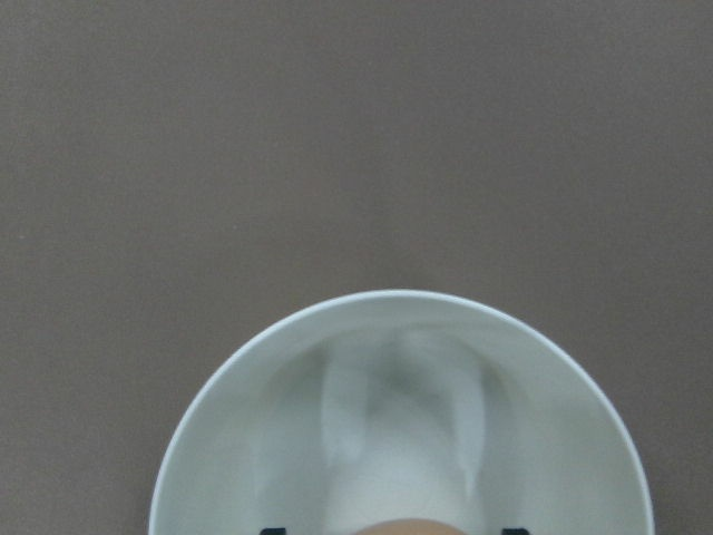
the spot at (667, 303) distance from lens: 6.8 inches
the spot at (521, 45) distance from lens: 7.0 inches
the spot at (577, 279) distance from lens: 6.8 inches
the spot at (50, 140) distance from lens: 6.9 inches
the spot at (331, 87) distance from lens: 7.0 inches
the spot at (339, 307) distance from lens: 5.4 inches
